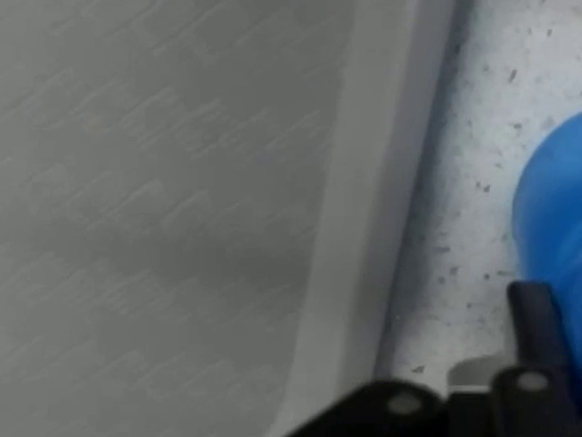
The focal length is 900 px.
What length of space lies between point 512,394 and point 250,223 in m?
0.121

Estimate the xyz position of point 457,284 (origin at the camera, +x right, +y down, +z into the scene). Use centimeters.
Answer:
(4.5, 1.8, 23.7)

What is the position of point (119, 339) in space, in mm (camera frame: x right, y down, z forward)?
(-44, 32, 241)

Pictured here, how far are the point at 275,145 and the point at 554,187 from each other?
0.070 m

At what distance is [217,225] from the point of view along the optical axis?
0.754ft

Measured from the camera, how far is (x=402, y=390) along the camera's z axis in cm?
12.3

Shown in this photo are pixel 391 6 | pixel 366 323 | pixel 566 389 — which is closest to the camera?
pixel 566 389

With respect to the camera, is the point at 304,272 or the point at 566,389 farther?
the point at 304,272

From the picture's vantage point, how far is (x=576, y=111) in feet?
0.725

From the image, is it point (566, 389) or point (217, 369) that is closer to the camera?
point (566, 389)

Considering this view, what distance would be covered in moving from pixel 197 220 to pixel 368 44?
2.41 inches

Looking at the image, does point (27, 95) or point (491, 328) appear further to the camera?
point (491, 328)

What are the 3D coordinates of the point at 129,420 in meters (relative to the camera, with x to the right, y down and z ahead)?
(-0.043, 0.055, 0.249)

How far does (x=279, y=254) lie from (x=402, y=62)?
6.0cm

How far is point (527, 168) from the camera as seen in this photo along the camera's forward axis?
221 mm

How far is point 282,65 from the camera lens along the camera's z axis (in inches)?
8.52

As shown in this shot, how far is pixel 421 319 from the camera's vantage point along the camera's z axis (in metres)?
0.240

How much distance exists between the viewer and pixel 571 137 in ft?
0.671

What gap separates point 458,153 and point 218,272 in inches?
2.71

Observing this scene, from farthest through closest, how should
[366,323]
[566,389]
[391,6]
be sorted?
1. [366,323]
2. [391,6]
3. [566,389]

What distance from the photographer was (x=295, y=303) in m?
0.236

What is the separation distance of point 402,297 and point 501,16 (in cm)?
7.6

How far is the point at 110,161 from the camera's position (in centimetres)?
22.5
